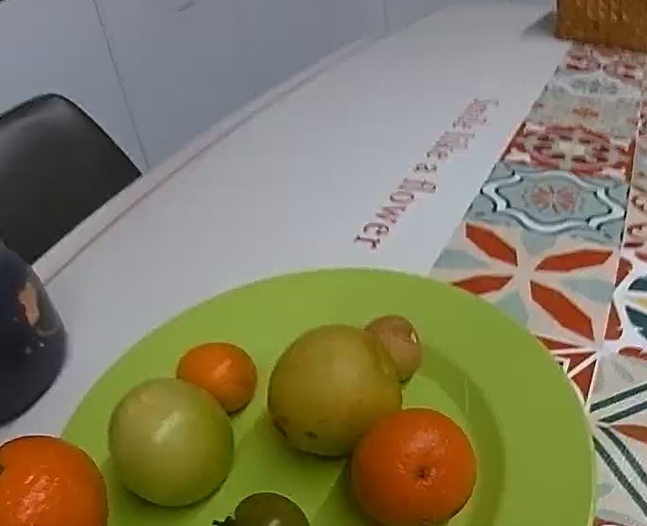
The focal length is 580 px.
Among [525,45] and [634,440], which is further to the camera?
[525,45]

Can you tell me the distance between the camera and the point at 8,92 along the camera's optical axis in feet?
2.774

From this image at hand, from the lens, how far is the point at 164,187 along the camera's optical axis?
0.485 m

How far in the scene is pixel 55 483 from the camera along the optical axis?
126mm

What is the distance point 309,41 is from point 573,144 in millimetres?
1236

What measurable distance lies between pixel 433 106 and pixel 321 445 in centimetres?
41.3

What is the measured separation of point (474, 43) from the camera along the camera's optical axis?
2.416 feet

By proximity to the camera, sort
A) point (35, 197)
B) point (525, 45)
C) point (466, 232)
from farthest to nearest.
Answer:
point (525, 45) → point (35, 197) → point (466, 232)

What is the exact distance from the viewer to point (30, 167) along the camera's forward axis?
47.6cm

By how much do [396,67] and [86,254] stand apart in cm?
42.6

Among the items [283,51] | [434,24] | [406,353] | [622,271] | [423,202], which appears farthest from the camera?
[283,51]

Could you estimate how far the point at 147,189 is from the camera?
0.489 metres

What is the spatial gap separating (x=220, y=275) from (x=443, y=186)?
0.536 ft

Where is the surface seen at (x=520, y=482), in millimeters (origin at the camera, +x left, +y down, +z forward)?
(-69, 74, 184)

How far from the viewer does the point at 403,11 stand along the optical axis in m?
1.877

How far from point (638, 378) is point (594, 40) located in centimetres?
64.5

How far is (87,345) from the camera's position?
32.2cm

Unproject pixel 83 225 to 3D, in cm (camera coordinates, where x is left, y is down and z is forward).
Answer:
(19.7, -3.9, 45.4)

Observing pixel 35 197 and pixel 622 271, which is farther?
pixel 35 197

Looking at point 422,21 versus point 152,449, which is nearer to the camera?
point 152,449

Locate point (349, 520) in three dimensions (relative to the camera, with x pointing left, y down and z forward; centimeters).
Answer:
(-0.9, 9.2, 19.4)

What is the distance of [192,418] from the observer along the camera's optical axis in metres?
0.202

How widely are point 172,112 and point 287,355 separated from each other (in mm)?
1066
